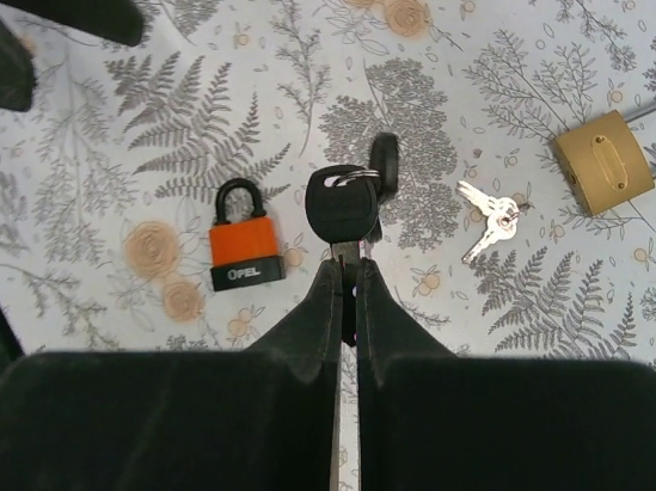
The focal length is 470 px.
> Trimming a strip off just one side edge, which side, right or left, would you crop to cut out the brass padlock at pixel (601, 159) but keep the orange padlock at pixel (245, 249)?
Right.
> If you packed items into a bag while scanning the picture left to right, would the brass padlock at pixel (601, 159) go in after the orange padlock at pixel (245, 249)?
Yes.
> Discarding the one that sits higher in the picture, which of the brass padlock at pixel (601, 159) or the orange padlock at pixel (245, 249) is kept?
The orange padlock.
